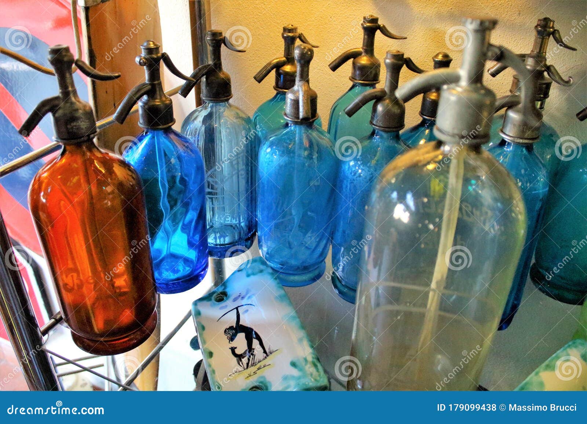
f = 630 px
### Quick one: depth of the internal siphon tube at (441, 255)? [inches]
20.5in

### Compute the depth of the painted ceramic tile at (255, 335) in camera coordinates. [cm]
60.7cm

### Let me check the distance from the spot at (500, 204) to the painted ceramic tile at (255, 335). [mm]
262mm

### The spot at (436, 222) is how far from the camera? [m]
0.507m

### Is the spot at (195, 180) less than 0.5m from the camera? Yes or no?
no

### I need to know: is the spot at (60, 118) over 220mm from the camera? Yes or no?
yes

